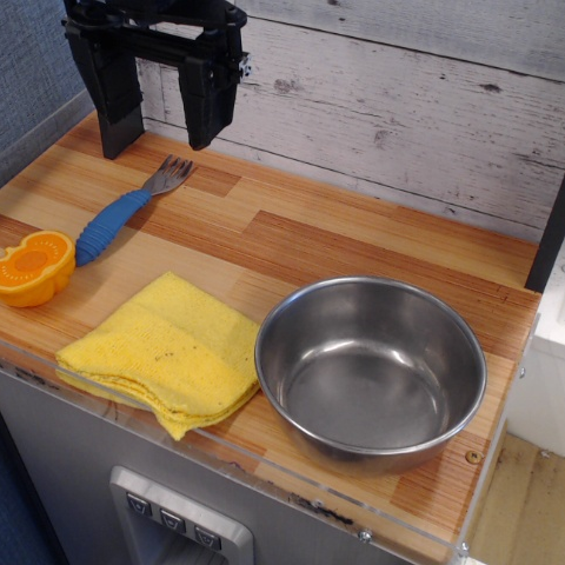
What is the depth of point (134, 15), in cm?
30.5
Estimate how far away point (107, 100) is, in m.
0.355
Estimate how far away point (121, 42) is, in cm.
33.2
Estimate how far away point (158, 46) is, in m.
0.321
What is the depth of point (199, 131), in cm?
33.1
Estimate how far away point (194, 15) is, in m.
0.297
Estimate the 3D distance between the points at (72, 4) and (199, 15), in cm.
7.7
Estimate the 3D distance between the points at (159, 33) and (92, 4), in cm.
3.2
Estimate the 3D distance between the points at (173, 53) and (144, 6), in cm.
2.5
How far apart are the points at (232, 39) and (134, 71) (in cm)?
8.4
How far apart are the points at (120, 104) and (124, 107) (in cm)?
0.4
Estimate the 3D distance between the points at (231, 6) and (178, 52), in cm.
3.2
